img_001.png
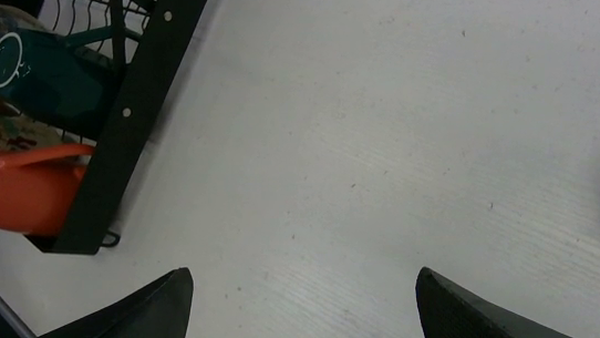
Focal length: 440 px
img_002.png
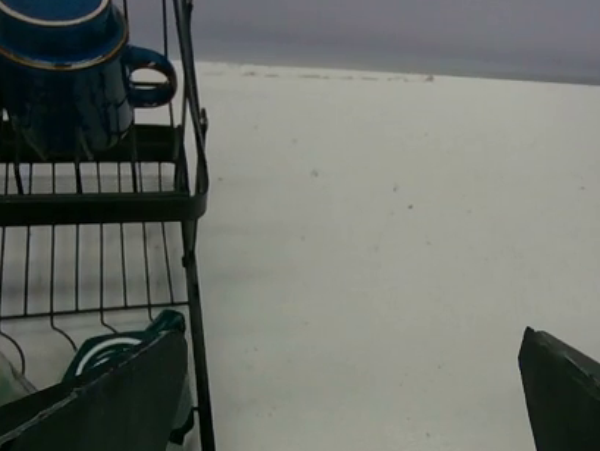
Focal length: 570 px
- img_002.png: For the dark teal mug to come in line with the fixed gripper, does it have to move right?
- yes
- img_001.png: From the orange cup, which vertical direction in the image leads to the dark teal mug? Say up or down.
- up
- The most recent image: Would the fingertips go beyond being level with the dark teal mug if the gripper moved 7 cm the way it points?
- no
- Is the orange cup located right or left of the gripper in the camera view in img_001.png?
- left
